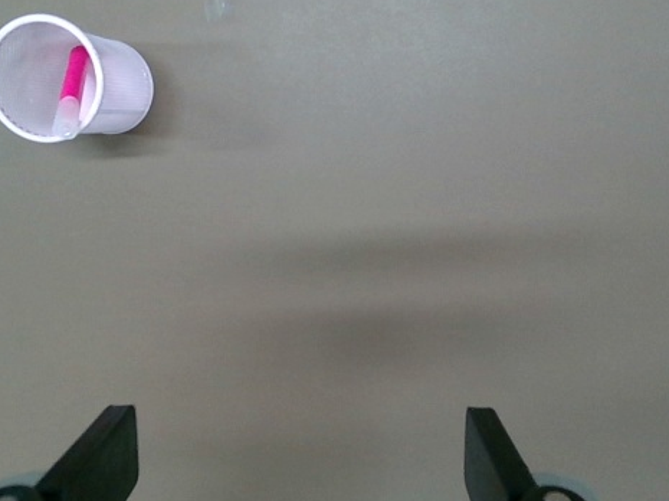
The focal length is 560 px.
Operator: Would you need to slide right to line up with the magenta-pink marker? (yes/no)
Robot: No.
Operator: How far does the hand have to reach forward to get level with the magenta-pink marker? (Unit: mm) Roughly is fine. Digits only.
Robot: 233
